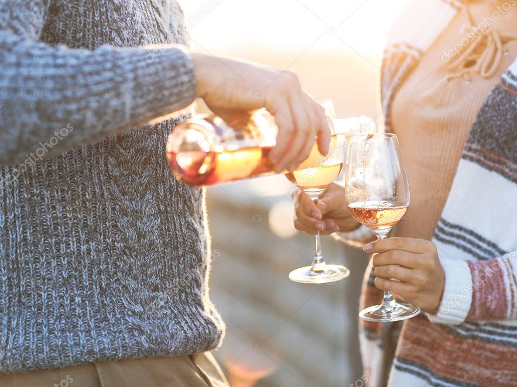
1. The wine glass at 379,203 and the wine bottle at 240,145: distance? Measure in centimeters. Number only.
27.2
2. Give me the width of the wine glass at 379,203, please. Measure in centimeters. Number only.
7.5
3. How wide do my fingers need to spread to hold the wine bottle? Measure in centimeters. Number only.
6.5
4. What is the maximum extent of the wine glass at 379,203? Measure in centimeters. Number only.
23.4
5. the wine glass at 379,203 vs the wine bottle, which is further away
wine glass
